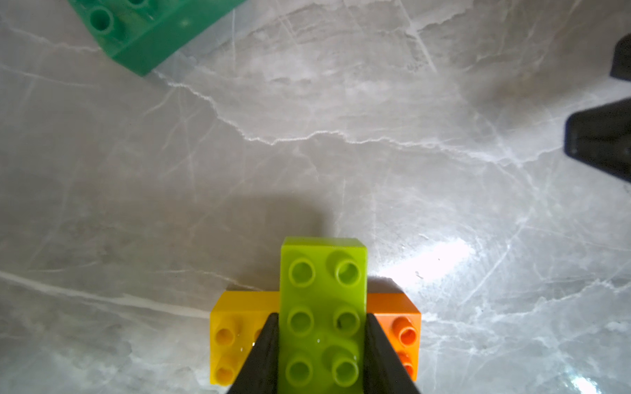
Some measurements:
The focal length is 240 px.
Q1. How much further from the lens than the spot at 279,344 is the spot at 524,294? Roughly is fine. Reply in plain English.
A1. The spot at 524,294 is farther from the camera than the spot at 279,344 by 47 mm.

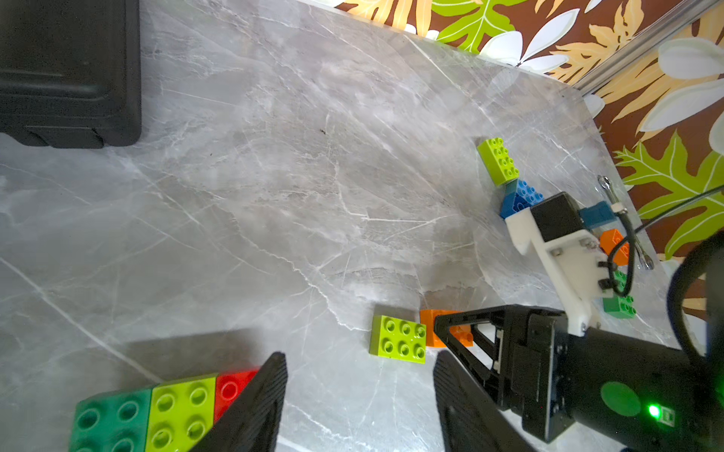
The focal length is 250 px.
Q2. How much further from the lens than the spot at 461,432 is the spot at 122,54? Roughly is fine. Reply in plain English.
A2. The spot at 122,54 is farther from the camera than the spot at 461,432 by 111 mm.

